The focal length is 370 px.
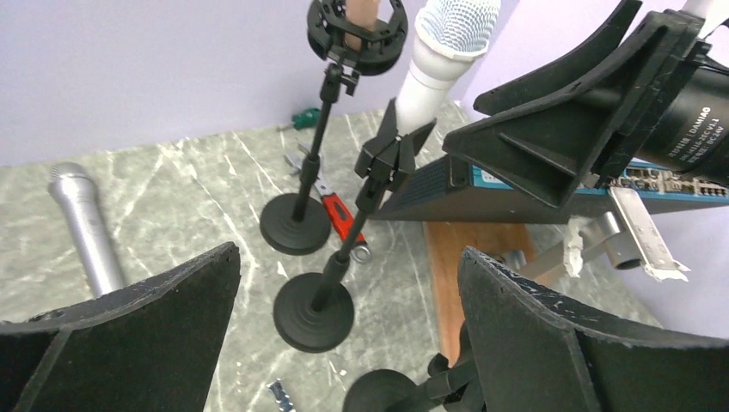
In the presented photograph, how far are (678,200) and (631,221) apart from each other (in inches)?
5.17

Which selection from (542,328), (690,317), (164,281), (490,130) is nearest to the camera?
(542,328)

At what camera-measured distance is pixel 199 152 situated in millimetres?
611

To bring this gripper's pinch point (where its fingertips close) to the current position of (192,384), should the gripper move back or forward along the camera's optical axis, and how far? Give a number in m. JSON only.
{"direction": "back", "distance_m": 0.041}

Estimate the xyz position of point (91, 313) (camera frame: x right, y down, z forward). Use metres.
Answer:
(-0.057, 0.022, 0.077)

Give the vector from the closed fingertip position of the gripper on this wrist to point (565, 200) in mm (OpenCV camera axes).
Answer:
(116, -22, 53)

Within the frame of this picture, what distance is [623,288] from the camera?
72.0 centimetres

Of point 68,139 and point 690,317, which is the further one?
point 690,317

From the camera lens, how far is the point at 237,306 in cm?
47.9

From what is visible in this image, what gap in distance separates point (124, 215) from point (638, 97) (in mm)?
571

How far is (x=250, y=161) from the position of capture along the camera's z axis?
0.633 m

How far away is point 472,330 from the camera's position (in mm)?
129

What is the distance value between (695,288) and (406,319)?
55.8cm

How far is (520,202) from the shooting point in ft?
1.473

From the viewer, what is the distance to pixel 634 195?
40.7 centimetres

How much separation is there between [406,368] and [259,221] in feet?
0.985

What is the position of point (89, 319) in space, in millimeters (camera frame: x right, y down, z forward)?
(-54, 22, 72)

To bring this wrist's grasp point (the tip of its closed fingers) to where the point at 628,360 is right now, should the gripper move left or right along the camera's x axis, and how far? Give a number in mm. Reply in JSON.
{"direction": "right", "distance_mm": 45}

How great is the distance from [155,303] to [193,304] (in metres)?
0.021

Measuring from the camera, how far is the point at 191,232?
52.2 centimetres

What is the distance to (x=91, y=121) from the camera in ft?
1.699

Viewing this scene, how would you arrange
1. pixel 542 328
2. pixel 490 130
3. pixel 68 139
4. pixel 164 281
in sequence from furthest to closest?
pixel 68 139
pixel 490 130
pixel 164 281
pixel 542 328

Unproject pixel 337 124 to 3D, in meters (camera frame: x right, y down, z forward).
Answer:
(-0.053, -0.173, 0.761)

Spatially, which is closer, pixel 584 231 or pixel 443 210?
pixel 584 231

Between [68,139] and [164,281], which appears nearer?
[164,281]

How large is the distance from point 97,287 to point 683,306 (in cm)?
95.1

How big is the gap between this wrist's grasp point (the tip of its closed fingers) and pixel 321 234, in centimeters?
42.4
